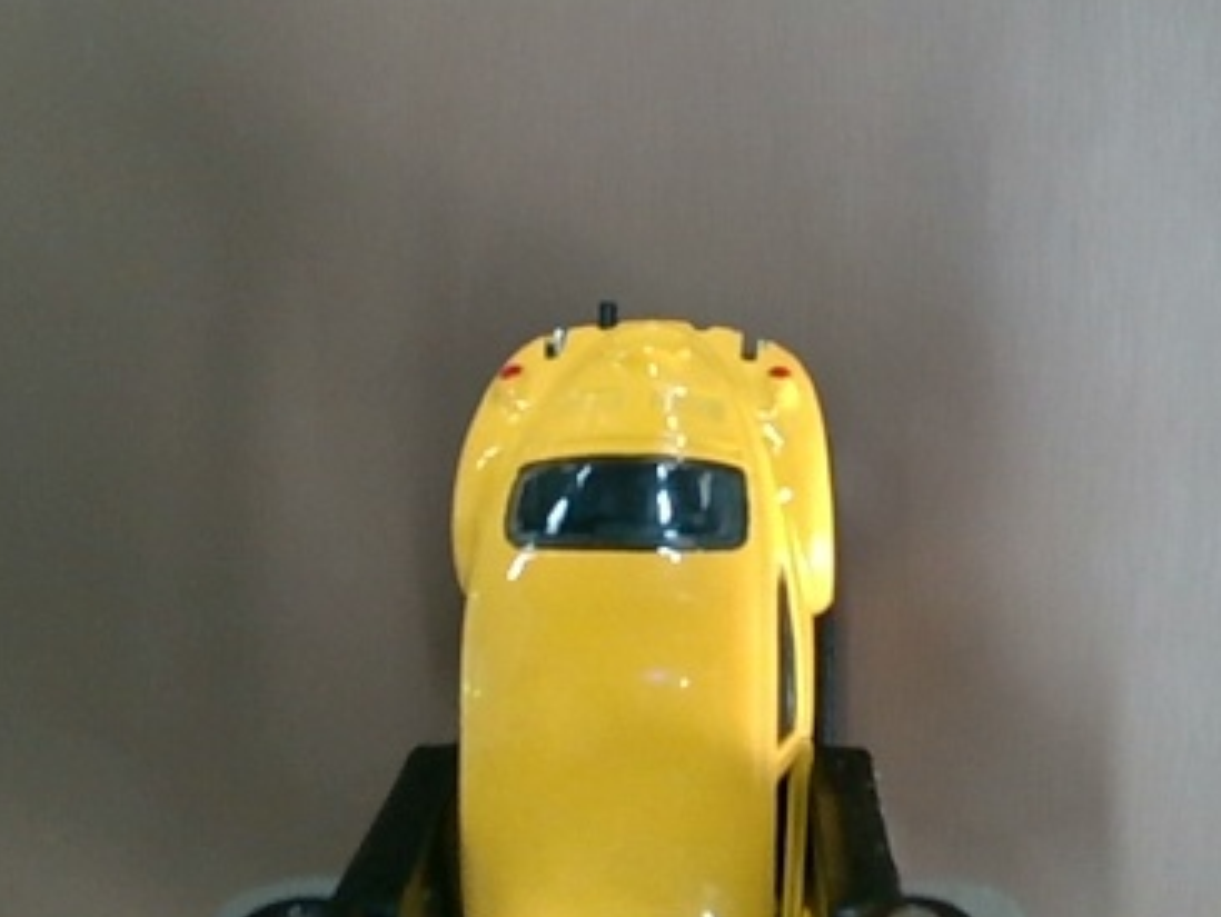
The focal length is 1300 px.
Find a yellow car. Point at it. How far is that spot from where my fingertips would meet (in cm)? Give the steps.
Where the fingertips would meet: pixel (636, 816), depth ≈ 16.4 cm
Yellow car: pixel (645, 481), depth ≈ 13.2 cm
Ahead = object depth - fingertip depth = 13.2 - 16.4 = -3.2 cm
Right of the fingertips ≈ 0.3 cm
Down from the fingertips ≈ -4.7 cm
Straight-line distance = sqrt(ahead^2 + right^2 + down^2) = sqrt((-3.2)^2 + 0.3^2 + (-4.7)^2) = 5.7 cm
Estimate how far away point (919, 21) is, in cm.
16.4
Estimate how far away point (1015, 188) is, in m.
0.162
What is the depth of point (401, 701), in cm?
17.2
